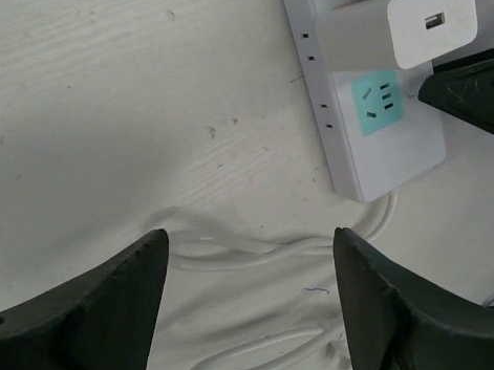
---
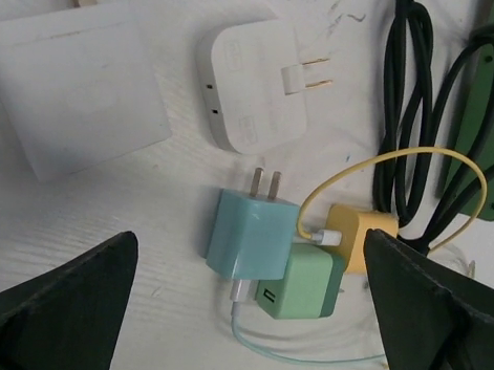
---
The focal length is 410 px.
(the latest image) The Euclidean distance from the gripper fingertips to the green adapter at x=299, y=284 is 10.0 cm.
